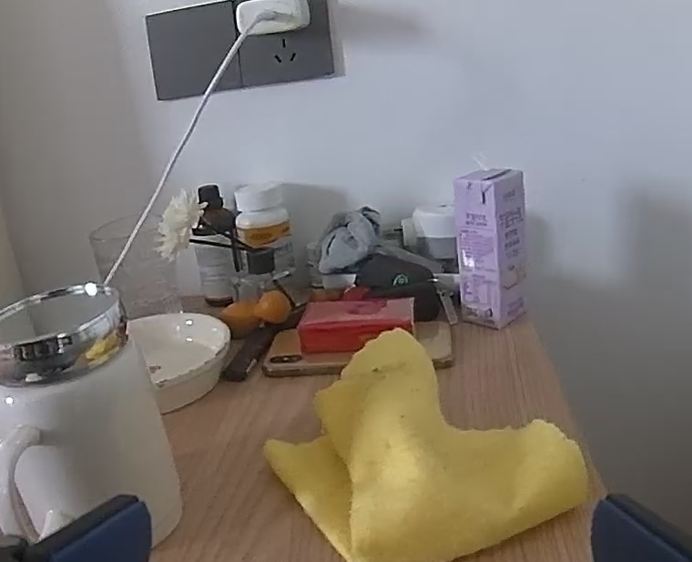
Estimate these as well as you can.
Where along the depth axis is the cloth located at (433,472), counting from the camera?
305 mm.
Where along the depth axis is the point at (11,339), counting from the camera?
291 mm.
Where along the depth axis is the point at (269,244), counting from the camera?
619 mm.
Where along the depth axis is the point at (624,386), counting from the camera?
690 mm.
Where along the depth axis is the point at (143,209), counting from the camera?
665 mm.
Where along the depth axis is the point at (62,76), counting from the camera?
621 mm.
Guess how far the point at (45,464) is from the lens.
290 mm.
